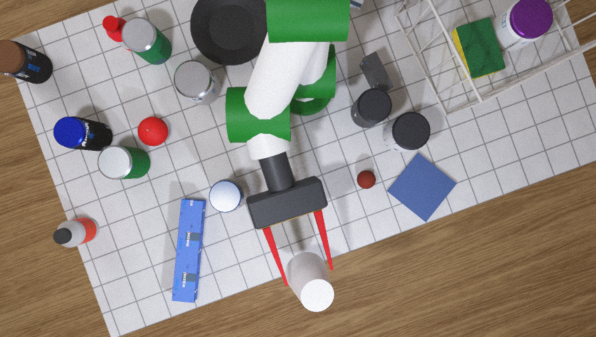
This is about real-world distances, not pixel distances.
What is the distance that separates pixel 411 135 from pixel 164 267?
581mm

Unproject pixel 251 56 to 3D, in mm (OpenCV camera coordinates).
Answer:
(-96, -235, 1004)

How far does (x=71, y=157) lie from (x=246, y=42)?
1.466 feet

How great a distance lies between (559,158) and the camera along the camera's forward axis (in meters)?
1.023

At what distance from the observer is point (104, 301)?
3.352ft

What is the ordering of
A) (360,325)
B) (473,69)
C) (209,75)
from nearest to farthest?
(209,75) → (473,69) → (360,325)

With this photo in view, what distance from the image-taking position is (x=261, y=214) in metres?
0.820

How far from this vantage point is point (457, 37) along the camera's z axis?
3.261ft

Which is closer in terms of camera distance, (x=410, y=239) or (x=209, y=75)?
(x=209, y=75)

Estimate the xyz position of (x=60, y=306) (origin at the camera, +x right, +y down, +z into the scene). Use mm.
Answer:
(-903, 526, 1825)

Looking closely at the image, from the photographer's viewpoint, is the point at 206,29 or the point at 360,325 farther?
the point at 360,325

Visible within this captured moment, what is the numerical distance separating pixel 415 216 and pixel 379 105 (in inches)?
10.62

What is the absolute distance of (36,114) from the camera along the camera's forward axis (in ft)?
3.355

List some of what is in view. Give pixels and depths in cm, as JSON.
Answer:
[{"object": "plate", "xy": [229, 29], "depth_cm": 101.9}, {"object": "can", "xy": [146, 41], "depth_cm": 90.1}]

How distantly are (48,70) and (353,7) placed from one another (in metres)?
0.650

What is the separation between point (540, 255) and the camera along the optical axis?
5.990 ft

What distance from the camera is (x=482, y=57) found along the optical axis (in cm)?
98.5

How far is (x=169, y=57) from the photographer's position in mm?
1023
